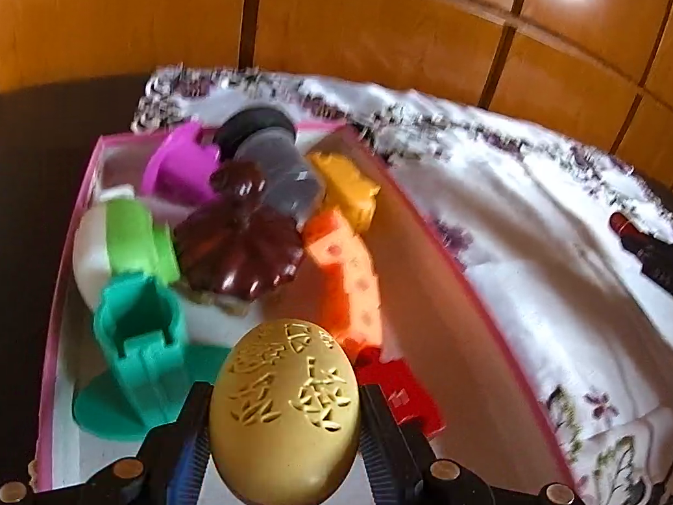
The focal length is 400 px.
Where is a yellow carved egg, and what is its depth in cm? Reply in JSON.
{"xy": [285, 398], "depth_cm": 9.7}
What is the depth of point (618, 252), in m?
0.307
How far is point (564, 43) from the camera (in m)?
0.446
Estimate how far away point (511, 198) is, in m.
0.319
